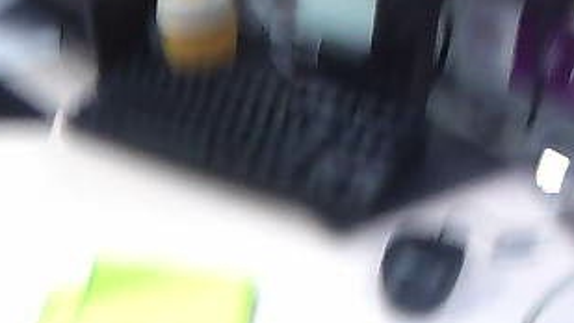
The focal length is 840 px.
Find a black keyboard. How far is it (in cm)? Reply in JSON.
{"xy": [322, 143], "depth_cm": 78.0}
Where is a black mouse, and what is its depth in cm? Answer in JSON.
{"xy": [422, 264], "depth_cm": 65.5}
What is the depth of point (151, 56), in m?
0.952
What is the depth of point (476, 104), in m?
0.822
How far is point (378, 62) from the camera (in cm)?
83.0
